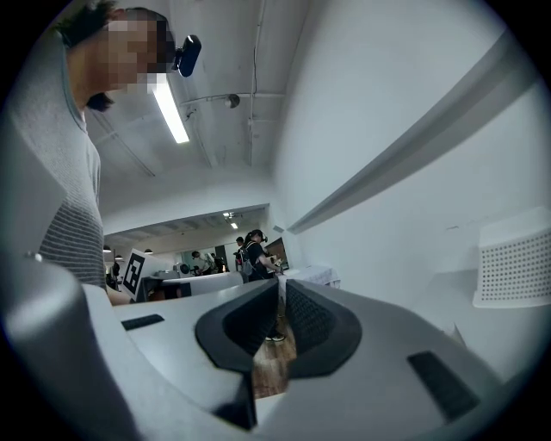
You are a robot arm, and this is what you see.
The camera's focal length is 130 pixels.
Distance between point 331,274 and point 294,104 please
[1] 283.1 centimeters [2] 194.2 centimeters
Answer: 2
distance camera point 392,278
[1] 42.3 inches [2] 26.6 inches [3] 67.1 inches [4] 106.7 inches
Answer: 2
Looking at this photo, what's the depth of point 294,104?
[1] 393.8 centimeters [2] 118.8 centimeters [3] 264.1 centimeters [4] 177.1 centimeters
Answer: 2
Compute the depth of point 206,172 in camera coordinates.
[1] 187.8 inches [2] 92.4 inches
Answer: 2
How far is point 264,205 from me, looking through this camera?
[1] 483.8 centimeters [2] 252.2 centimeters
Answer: 2
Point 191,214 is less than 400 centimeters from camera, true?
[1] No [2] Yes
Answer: 2
